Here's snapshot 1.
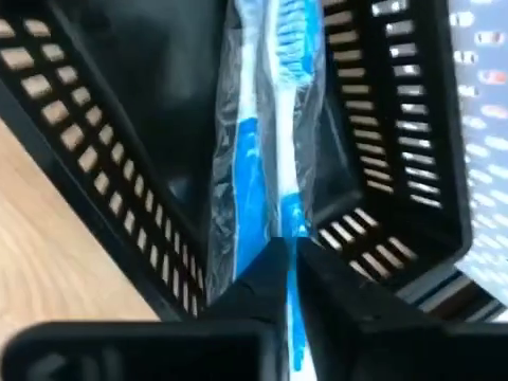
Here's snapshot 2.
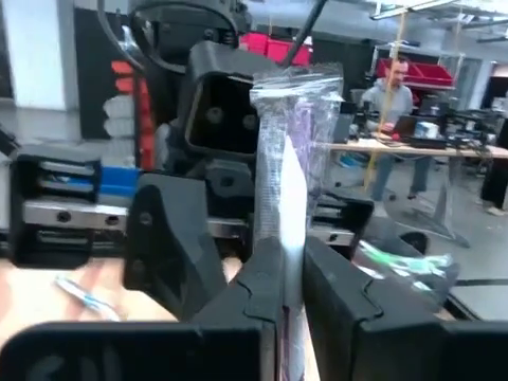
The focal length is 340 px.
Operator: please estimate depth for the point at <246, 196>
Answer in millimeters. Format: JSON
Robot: {"result_mm": 180}
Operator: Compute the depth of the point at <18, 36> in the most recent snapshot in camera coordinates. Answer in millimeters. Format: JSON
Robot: {"result_mm": 4435}
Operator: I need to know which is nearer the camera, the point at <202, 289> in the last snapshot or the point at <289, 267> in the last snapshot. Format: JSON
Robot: {"result": "point at <289, 267> in the last snapshot"}
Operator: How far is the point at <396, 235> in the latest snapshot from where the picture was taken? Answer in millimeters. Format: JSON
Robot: {"result_mm": 649}
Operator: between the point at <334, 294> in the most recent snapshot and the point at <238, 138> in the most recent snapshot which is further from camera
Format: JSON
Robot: {"result": "point at <238, 138> in the most recent snapshot"}
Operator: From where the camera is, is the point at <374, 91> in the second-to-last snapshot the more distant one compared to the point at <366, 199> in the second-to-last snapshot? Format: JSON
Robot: {"result": false}
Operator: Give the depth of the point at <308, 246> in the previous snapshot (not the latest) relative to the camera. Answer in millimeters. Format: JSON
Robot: {"result_mm": 97}
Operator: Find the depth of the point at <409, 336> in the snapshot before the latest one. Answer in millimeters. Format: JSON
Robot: {"result_mm": 44}
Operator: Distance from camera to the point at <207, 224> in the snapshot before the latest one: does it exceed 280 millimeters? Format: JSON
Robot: {"result": false}
